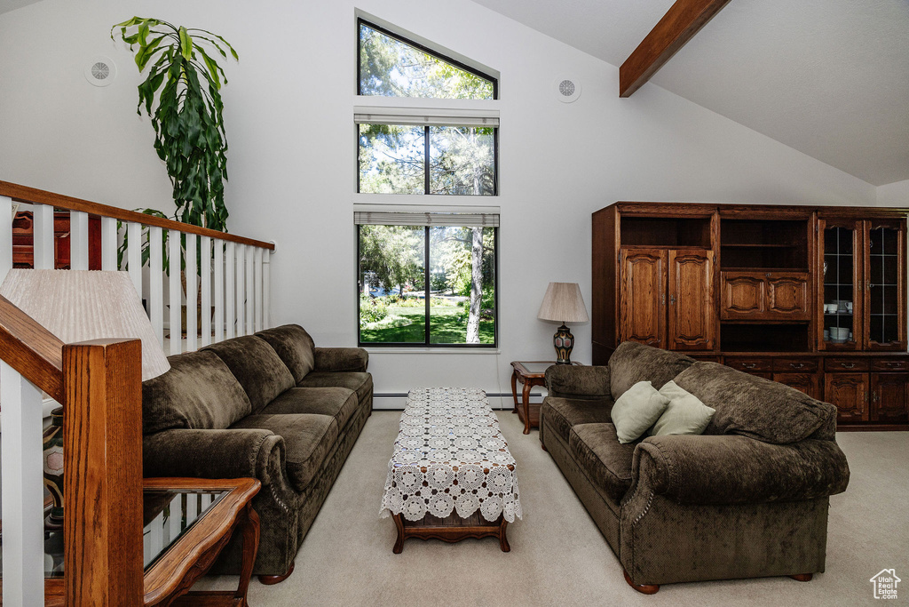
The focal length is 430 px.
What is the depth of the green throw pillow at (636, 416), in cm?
224.4
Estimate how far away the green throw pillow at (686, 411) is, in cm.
208.6
